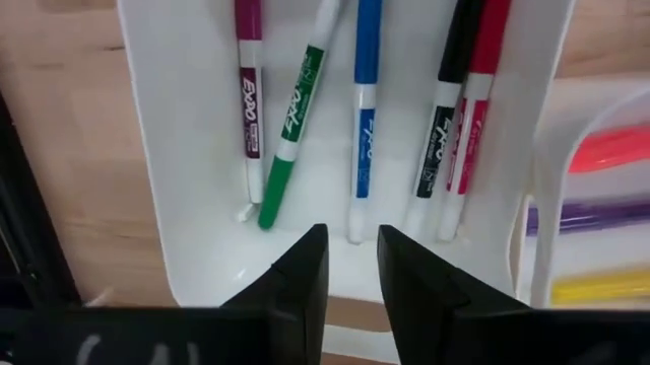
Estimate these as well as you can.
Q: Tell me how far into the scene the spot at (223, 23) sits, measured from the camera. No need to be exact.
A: 16 centimetres
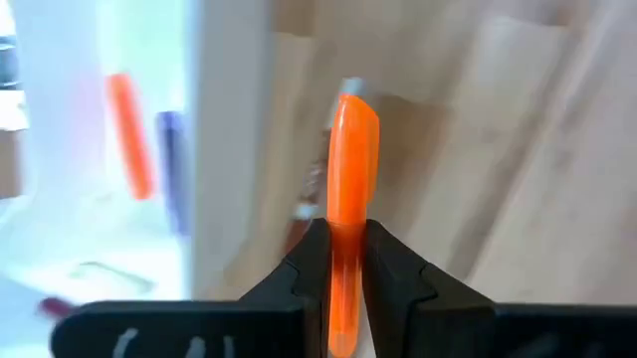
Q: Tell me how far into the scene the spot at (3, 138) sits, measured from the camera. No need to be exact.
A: 28 centimetres
